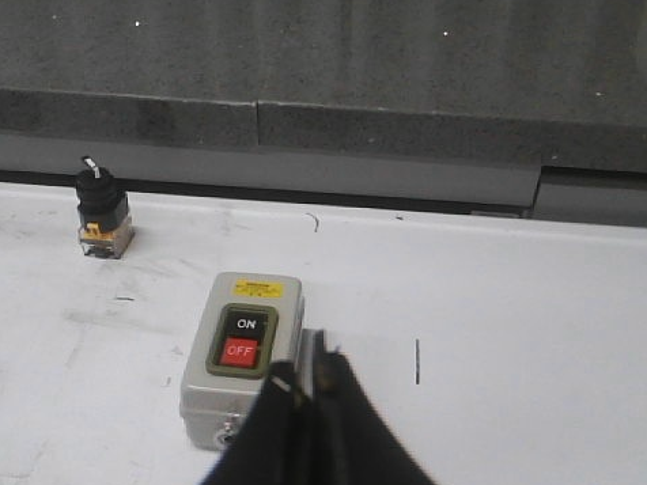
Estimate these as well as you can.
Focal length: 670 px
Q: How far away from the viewer does the spot at pixel (362,171) sit in inches? Number only.
A: 21.7
Q: What is the depth value of the spot at pixel (311,446) in inches? Number only.
A: 3.6
Q: Does the spot at pixel (506,93) appear closer to the camera than the spot at pixel (34,398) in this picture? Return a boolean.
A: False
Q: whats closer to the camera the spot at pixel (610,409) or the spot at pixel (258,103)
A: spot at pixel (610,409)
